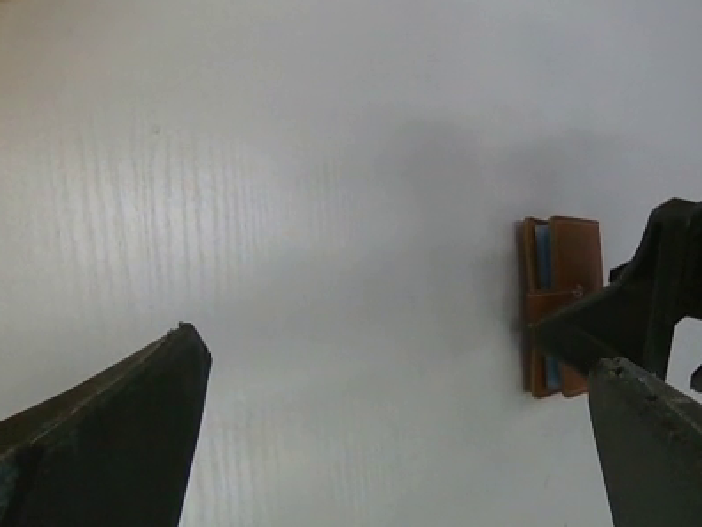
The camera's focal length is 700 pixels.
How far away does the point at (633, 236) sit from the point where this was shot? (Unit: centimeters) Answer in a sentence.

Looking through the camera, the point at (633, 236) is about 49.0 centimeters away.

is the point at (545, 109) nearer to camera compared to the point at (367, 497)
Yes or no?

no

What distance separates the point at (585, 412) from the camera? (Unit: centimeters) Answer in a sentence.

Along the camera's viewing axis, the point at (585, 412) is 43.3 centimeters out.

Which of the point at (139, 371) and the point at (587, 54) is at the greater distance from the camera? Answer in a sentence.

Between the point at (139, 371) and the point at (587, 54), the object deeper in the scene is the point at (587, 54).

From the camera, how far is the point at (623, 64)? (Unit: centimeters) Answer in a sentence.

In camera coordinates, the point at (623, 64) has a depth of 49.8 centimeters.

